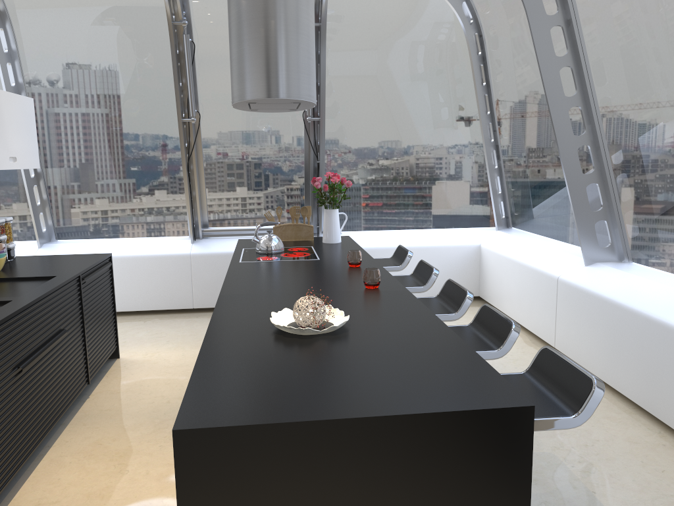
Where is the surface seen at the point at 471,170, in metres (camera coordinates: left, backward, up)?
(-1.49, -6.48, 0.91)

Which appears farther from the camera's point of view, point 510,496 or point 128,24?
point 128,24

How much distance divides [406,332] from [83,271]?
2.48 m

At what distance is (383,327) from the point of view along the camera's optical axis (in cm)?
245

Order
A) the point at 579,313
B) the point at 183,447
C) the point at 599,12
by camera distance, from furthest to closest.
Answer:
the point at 579,313
the point at 599,12
the point at 183,447

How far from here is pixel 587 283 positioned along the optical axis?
418cm

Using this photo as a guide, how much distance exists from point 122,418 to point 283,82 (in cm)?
232

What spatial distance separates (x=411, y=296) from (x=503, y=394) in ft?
4.14

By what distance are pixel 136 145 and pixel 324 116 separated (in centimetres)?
193

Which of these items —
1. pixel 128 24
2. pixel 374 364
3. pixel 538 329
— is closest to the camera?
pixel 374 364

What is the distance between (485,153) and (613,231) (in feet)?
6.50

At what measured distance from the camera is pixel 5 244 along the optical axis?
4191mm

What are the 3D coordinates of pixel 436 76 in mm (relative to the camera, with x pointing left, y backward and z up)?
(-1023, -5988, 1813)

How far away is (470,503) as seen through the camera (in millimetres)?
1684

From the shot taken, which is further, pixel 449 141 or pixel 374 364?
pixel 449 141

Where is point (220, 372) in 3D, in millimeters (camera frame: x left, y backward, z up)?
(392, -1956, -400)

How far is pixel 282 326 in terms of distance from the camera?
236 centimetres

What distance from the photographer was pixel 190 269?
5.96 m

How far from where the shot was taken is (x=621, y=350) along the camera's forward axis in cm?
370

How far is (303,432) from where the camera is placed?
1.59 meters

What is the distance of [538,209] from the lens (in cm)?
585

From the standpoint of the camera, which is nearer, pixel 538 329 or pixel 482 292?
pixel 538 329

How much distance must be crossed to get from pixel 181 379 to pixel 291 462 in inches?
112
